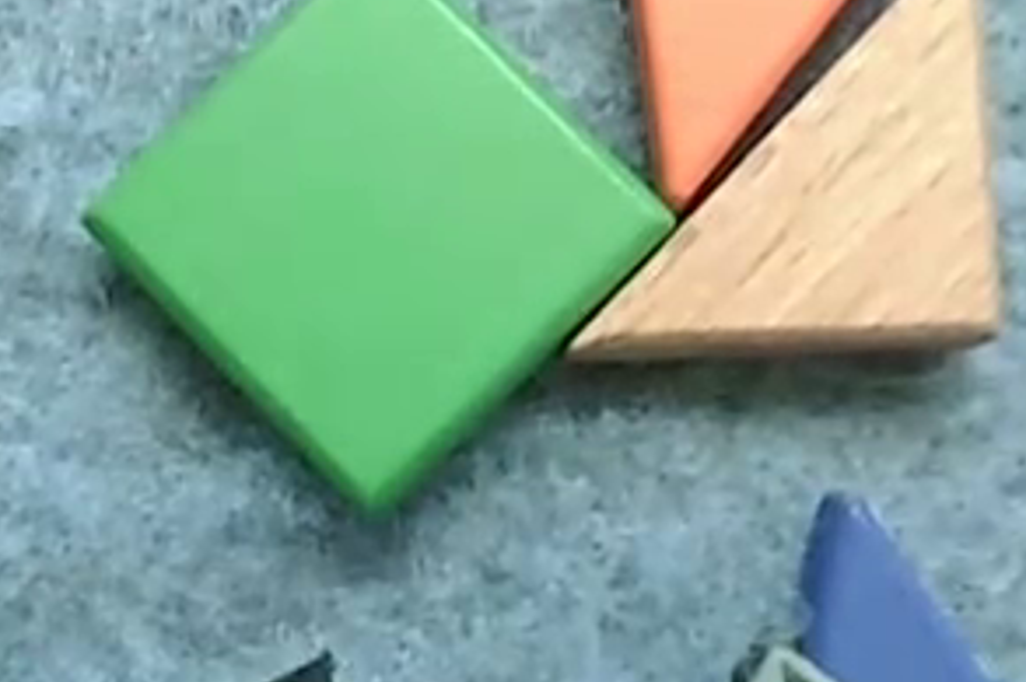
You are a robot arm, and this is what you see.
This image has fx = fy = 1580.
Query: gripper aperture needed for the green square near (376, 222) (meters)?
Result: Approximately 0.034 metres.
Query: How far apart are the tan triangle near (849, 239) and the dark blue triangle near (880, 634) in real space, point to point (meters)?
Result: Approximately 0.032 metres.
Query: Range to the green square near (376, 222) (meters)?
Result: Approximately 0.128 metres.
